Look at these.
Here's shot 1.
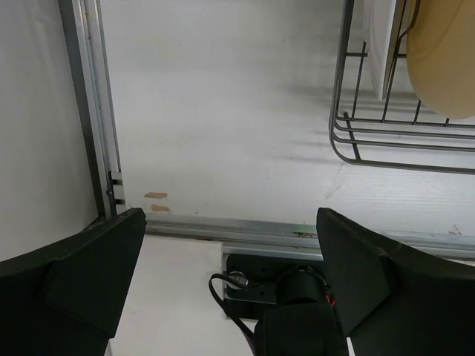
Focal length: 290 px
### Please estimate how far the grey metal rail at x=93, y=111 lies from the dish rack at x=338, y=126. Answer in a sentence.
It's about 30.3 cm.

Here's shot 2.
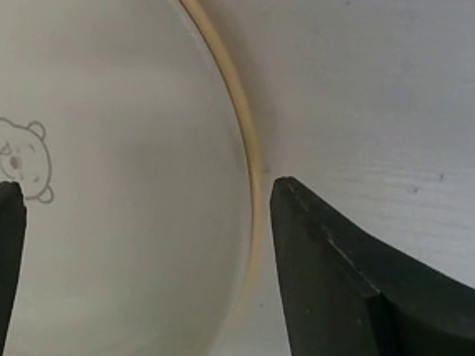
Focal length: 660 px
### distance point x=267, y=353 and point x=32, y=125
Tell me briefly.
Close to 11.8 cm.

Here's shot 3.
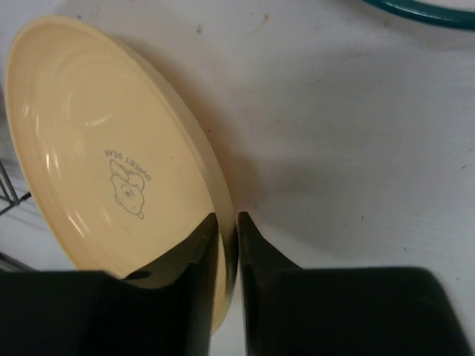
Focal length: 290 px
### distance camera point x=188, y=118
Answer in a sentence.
It's roughly 13.0 cm from the lens.

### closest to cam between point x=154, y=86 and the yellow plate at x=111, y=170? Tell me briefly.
Point x=154, y=86.

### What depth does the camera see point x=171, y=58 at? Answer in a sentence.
It's roughly 14.0 cm from the lens.

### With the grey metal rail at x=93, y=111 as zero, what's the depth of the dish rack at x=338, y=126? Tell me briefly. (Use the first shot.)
Something like -7.6 cm.

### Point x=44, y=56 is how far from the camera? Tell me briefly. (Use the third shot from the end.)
35.2 cm, roughly.

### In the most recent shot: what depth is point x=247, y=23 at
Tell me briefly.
Depth: 11.5 cm.

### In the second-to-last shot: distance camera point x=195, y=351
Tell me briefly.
Roughly 22.3 cm.

